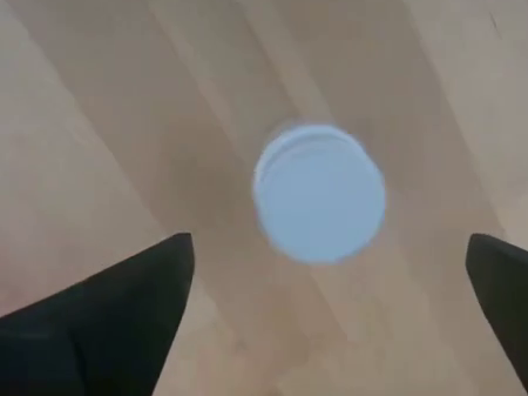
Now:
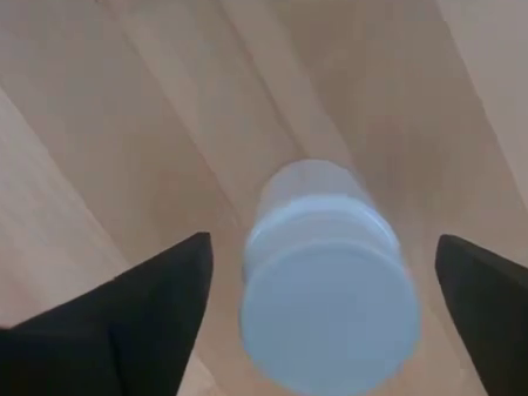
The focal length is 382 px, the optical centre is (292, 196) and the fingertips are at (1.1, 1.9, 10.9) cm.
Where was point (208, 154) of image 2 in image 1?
[221, 112]
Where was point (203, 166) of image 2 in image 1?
[217, 122]
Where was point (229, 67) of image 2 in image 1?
[240, 44]
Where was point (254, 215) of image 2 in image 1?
[257, 160]
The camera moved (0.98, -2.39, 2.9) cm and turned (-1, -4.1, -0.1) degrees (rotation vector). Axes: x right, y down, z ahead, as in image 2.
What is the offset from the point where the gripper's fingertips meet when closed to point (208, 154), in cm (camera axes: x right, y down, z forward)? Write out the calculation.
In image 1: (221, 112)
Lens distortion: small
With the camera's turn undone = (221, 112) rotated by (1, 4.1, 0.1) degrees = (249, 106)
Disparity in y = 106 - 154 = -48 px
Pixels from centre = 106 - 196 = -90 px
Depth = (focal length * move down - pixels from centre * move ahead) / disparity = (382 * (-2.39) - (-90) * 2.9) / (-48) = (-912.98 - (-261)) / (-48) = -651.98 / (-48) = 13.6 cm
Right of the camera = (x - centre x) * depth / focal length = (208 - 292) * 13.6 / 382 = -3.0 cm
Down from the camera = (y - centre y) * depth / focal length = (154 - 196) * 13.6 / 382 = -1.5 cm
From the fingertips = (right, down, depth) - fingertips = (-3.0, -1.5, 13.6) - (1.1, 1.9, 10.9) = (-4.1, -3.4, 2.7) cm
Would the fingertips close on that exact spot? no
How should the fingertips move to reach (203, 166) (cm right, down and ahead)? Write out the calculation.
In image 1: (217, 122)
Lens distortion: small
With the camera's turn undone = (217, 122) rotated by (1, 4.1, 0.1) degrees = (245, 116)
Disparity in y = 116 - 166 = -50 px
Pixels from centre = 116 - 196 = -80 px
Depth = (focal length * move down - pixels from centre * move ahead) / disparity = (382 * (-2.39) - (-80) * 2.9) / (-50) = (-912.98 - (-232)) / (-50) = -680.98 / (-50) = 13.6 cm
Right of the camera = (x - centre x) * depth / focal length = (203 - 292) * 13.6 / 382 = -3.2 cm
Down from the camera = (y - centre y) * depth / focal length = (166 - 196) * 13.6 / 382 = -1.1 cm
From the fingertips = (right, down, depth) - fingertips = (-3.2, -1.1, 13.6) - (1.1, 1.9, 10.9) = (-4.3, -3.0, 2.7) cm
Would the fingertips close on that exact spot? no
